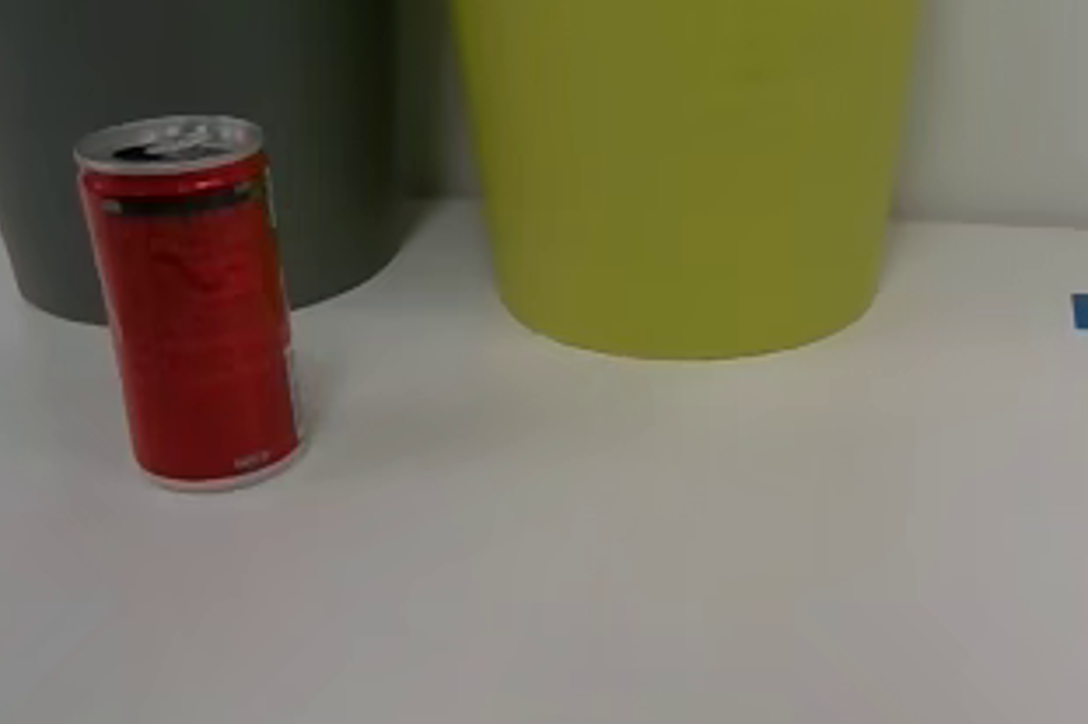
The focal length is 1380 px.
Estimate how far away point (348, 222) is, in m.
0.562
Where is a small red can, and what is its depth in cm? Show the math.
Location: (187, 243)
Edges: (166, 117), (217, 484)
Size in the image = sqrt((217 - 166)**2 + (484 - 117)**2) = 371 px
Physical size ~ 11.3 cm
Distance from the camera = focal length * physical size / size in the image = 1380 * 11.3 / 371 = 42.0 cm
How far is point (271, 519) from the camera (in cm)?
41.1
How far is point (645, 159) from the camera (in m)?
0.478
